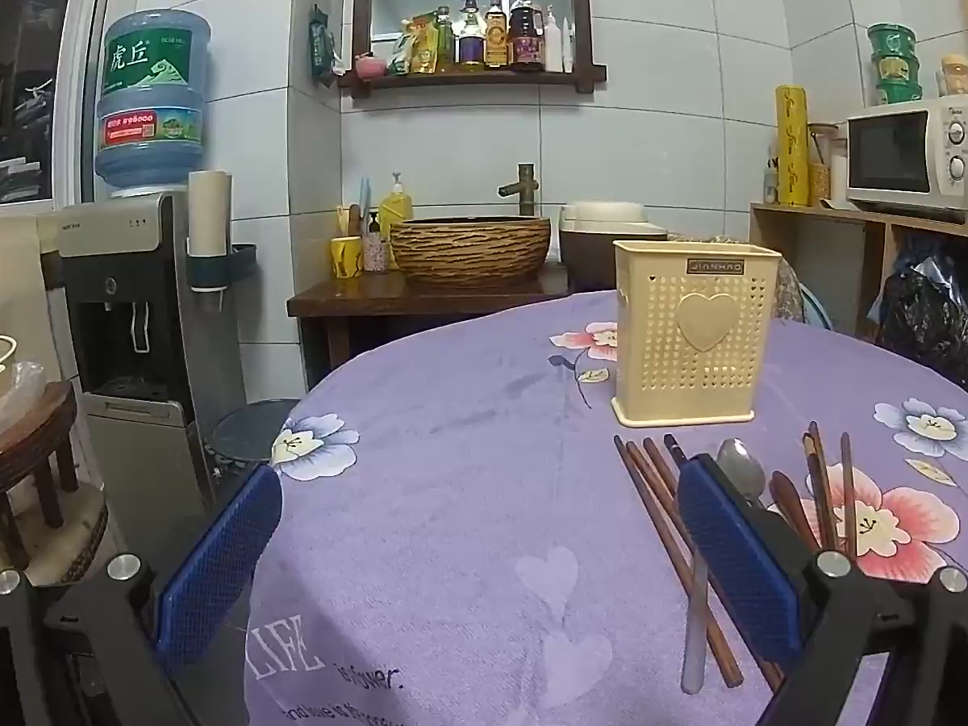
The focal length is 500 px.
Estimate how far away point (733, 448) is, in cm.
31.6
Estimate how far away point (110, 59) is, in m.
0.703
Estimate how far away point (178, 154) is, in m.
0.848
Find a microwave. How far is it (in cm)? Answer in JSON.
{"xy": [883, 143], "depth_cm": 83.0}
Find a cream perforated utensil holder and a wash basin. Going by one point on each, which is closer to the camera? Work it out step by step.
Cream perforated utensil holder: at (695, 307), depth: about 37.6 cm
Wash basin: at (494, 246), depth: about 102.0 cm
Compare the depths: 37.6 < 102.0
Closer: cream perforated utensil holder
